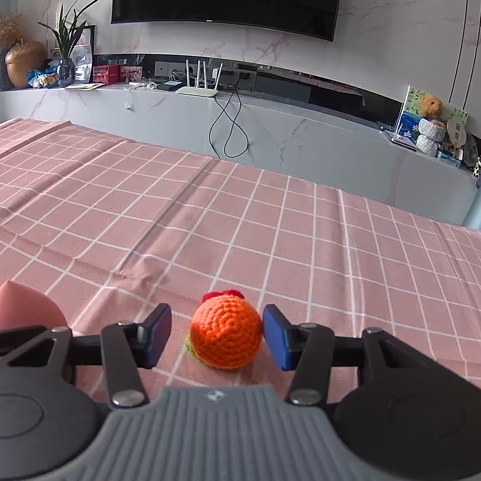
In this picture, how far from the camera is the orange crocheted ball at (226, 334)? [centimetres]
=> 15.0 cm
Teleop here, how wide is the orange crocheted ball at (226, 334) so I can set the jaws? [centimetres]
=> 3.9 cm
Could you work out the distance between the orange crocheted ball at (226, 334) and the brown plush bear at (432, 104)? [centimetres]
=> 157.0 cm
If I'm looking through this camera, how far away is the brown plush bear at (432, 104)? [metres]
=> 1.092 m
